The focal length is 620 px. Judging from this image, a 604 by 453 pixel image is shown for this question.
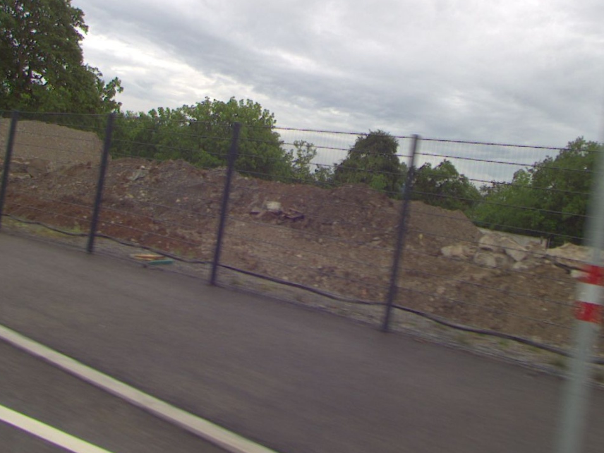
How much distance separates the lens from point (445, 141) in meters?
6.52

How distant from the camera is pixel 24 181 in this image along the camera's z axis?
31.1 m

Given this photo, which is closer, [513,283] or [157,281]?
[157,281]

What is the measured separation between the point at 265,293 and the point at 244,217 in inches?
658

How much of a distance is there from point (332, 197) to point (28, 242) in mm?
16309

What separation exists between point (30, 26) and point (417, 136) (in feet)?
230

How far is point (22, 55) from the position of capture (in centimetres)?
6626

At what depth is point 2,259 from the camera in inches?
319

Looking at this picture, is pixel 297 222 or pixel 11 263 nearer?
pixel 11 263

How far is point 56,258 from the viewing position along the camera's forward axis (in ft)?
28.8

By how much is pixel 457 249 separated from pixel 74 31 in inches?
2396

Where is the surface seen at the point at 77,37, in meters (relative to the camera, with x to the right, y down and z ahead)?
(-23.94, -19.34, 64.61)

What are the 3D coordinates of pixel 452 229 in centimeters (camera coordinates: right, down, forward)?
(643, 8, 2706)

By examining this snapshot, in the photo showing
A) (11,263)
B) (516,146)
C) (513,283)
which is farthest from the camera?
(513,283)

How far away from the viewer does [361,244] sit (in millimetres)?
21464

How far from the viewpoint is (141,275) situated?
8.21 metres

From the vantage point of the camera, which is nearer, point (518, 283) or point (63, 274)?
point (63, 274)

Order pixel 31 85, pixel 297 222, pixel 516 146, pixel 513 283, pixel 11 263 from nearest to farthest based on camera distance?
1. pixel 516 146
2. pixel 11 263
3. pixel 513 283
4. pixel 297 222
5. pixel 31 85

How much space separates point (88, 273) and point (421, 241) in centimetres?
1619

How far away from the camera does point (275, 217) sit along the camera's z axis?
24.4 metres

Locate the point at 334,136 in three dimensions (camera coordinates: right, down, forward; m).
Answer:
(0.38, -1.01, 7.25)

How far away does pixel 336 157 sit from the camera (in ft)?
23.6

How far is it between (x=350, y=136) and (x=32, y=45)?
6814cm
